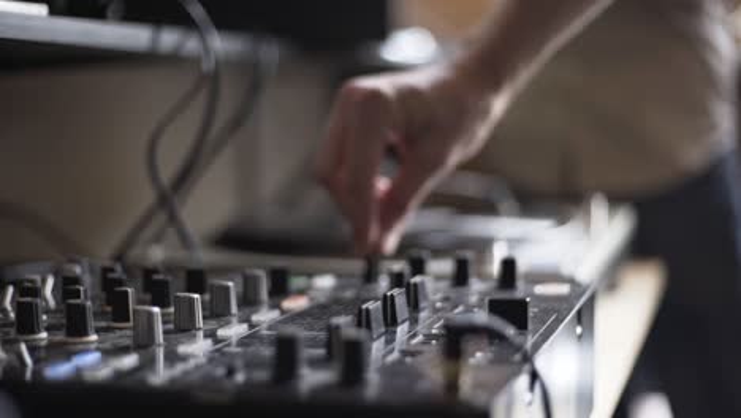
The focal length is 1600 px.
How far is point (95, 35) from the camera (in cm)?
68.8
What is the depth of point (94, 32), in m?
0.686
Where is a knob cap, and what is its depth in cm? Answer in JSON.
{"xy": [353, 357], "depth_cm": 50.4}
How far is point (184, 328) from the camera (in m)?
0.578
